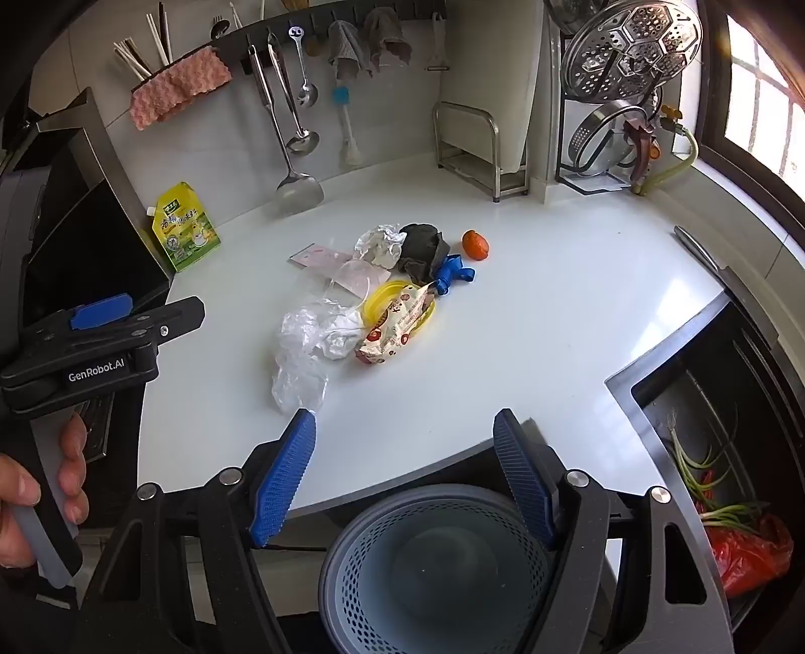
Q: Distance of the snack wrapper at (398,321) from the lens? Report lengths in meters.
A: Looks like 0.318 meters.
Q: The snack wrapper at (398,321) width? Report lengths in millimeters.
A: I'd estimate 37 millimeters.
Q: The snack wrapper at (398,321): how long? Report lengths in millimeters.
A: Best guess, 103 millimeters.
